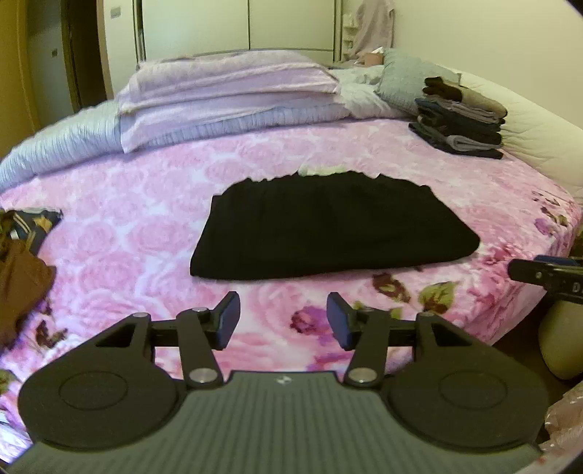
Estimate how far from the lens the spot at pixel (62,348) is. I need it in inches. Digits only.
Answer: 9.4
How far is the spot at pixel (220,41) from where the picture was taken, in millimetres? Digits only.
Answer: 1808
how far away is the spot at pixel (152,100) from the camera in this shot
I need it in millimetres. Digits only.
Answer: 691
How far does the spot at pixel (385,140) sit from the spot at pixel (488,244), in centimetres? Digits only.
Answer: 52.6
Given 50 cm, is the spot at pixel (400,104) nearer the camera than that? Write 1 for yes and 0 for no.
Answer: 0
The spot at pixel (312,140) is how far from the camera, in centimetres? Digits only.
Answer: 79.2
